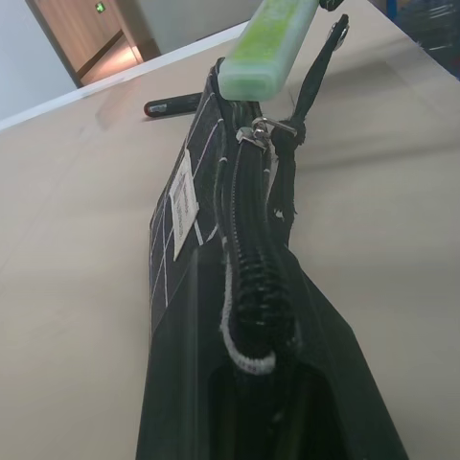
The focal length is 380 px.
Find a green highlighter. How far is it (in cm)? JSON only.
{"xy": [254, 71], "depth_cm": 13.7}
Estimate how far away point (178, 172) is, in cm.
17.9
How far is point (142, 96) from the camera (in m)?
0.549
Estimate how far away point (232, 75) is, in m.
0.140
